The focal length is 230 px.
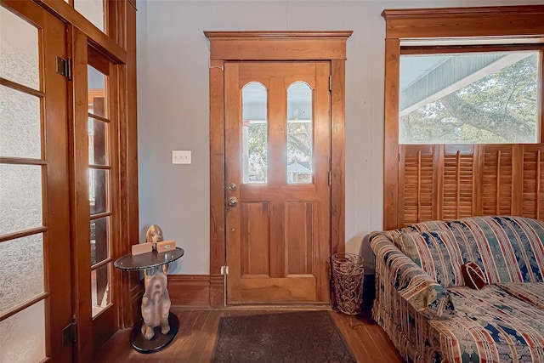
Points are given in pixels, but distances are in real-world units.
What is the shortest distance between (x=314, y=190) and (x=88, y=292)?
1671mm

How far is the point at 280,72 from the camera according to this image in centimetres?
191

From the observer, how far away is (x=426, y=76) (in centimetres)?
198

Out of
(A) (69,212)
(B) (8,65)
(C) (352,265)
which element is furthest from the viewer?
(C) (352,265)

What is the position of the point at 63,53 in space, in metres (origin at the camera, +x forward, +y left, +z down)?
(1.26, 1.14, -0.70)

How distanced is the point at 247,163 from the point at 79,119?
3.70ft

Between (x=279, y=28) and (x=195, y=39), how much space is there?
0.70 m

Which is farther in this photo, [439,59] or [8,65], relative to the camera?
[439,59]

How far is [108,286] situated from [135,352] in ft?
1.56

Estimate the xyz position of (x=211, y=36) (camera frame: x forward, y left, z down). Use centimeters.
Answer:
(189, 50, -119)

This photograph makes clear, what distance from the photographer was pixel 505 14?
1.84 meters

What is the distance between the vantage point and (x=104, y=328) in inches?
60.8

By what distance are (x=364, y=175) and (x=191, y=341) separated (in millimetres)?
1798

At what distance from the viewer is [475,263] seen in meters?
1.51

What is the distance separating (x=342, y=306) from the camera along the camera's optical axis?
1.80m

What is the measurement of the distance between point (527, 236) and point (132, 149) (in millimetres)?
2892

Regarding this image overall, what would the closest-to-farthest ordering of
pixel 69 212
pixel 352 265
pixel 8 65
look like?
pixel 8 65 → pixel 69 212 → pixel 352 265

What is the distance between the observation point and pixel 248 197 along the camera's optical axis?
195cm

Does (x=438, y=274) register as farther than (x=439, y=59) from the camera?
No

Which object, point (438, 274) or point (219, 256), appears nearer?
point (438, 274)

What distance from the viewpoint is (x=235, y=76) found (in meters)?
1.92

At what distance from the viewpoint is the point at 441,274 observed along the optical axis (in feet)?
4.80

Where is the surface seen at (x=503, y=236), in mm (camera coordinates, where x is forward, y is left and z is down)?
(1585, -1602, 382)
